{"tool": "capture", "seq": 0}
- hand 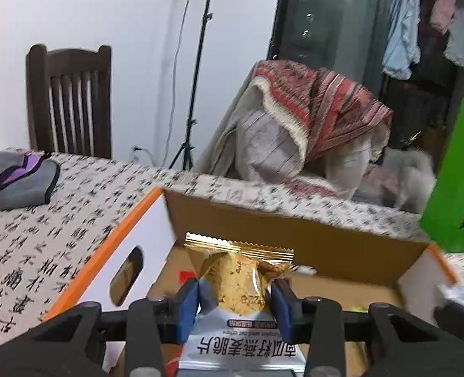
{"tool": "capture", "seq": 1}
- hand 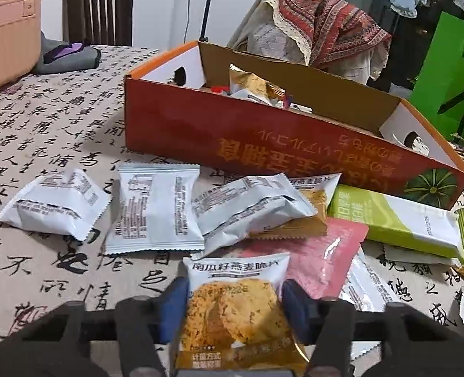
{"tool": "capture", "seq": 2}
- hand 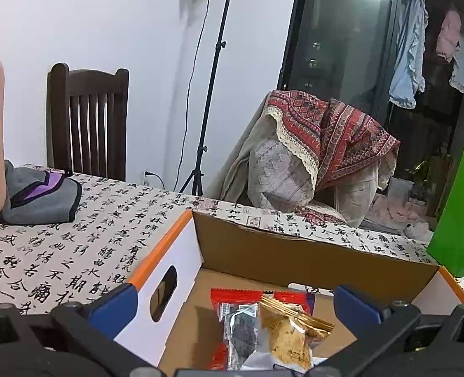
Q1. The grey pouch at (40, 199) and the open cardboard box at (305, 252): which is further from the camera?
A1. the grey pouch

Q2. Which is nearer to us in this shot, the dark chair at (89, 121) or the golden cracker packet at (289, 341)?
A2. the golden cracker packet

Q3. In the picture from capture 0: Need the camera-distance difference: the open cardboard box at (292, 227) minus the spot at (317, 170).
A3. Close to -84.5 centimeters.

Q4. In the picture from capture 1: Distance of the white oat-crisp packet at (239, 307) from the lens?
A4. Estimated at 13.0 centimeters.

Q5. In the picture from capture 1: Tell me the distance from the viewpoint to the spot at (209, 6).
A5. It's about 151.1 centimeters away.

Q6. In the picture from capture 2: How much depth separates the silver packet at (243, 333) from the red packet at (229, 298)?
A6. The red packet at (229, 298) is 6.5 centimeters farther back.

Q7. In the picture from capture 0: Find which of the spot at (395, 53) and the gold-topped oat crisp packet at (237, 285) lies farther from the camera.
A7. The spot at (395, 53) is more distant.

